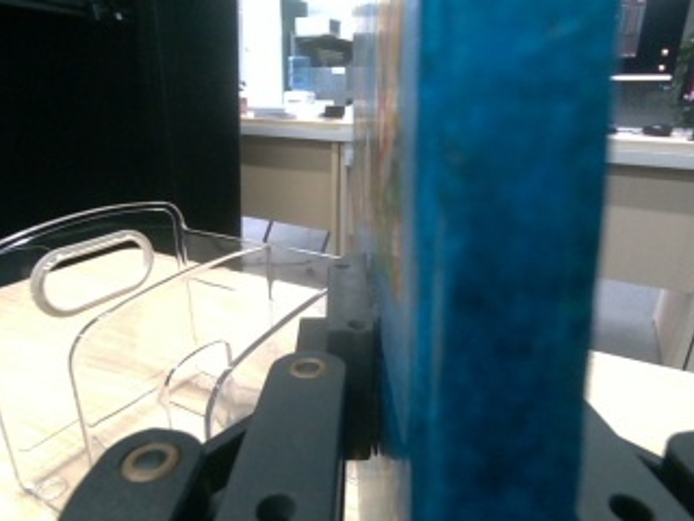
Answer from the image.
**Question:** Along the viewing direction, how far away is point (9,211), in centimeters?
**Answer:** 114.7 centimeters

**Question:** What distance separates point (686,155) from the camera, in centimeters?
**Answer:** 109.9 centimeters

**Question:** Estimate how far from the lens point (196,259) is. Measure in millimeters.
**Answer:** 308 millimeters

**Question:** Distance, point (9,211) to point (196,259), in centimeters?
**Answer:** 112.2 centimeters

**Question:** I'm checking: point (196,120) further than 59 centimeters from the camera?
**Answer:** Yes

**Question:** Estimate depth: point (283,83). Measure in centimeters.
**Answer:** 326.2 centimeters

